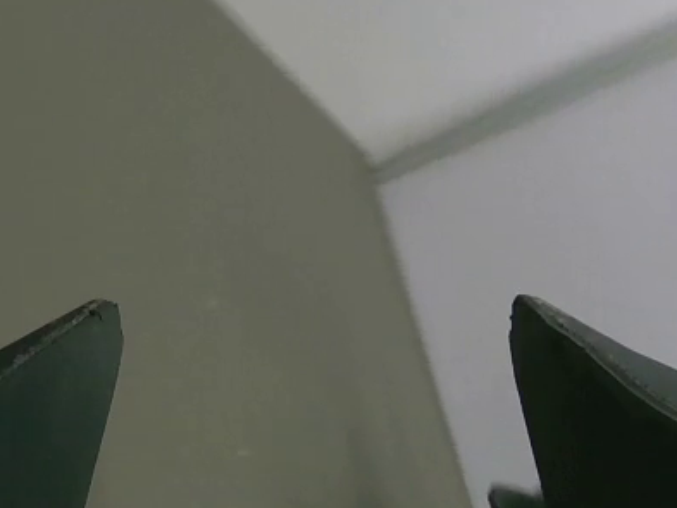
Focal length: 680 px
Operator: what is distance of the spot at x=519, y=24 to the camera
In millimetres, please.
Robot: It's roughly 911 mm from the lens.
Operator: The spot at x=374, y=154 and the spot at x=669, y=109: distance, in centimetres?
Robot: That's roughly 43.7 cm.
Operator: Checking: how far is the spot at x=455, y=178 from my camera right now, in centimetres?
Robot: Depth: 107.1 cm.
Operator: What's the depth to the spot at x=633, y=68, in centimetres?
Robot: Roughly 98.9 cm from the viewpoint.
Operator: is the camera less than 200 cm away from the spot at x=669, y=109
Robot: Yes.
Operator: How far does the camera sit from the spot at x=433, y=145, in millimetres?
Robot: Maybe 1092 mm.
